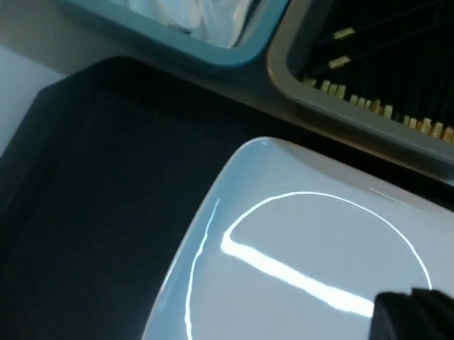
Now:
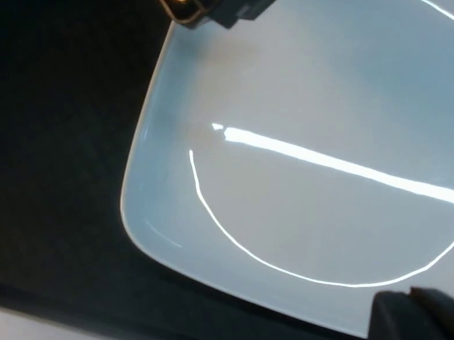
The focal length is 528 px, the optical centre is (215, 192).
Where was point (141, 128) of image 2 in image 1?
[161, 293]
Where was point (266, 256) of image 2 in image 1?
out of view
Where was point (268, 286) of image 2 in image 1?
out of view
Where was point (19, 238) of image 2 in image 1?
out of view
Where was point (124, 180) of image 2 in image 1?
[142, 334]
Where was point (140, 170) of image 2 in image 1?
[156, 327]
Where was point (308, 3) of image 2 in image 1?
[300, 211]
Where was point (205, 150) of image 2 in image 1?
[208, 316]
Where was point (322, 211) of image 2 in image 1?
out of view
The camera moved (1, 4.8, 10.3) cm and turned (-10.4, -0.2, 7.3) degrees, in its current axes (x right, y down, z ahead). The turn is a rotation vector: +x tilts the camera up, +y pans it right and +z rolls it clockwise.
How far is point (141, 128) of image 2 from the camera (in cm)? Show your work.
Same point in image 1: (161, 293)
Lens distortion: small
Corrected for the turn = (161, 293) rotated by (10.4, 0.2, -7.3) degrees = (171, 202)
Shift in y = 202 − 128 = 74 px
Pixels from centre = 202 − 192 = 10 px
Depth = (focal length × move down − pixels from centre × move ahead) ÷ shift = (528 × 4.8 − 10 × 10.3) ÷ 74 = (2534.4 − 103) ÷ 74 = 2431.4 ÷ 74 = 32.9 cm
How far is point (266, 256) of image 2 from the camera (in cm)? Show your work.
Same point in image 1: out of view, so can't triangulate
Depth ≈ 32.3 cm
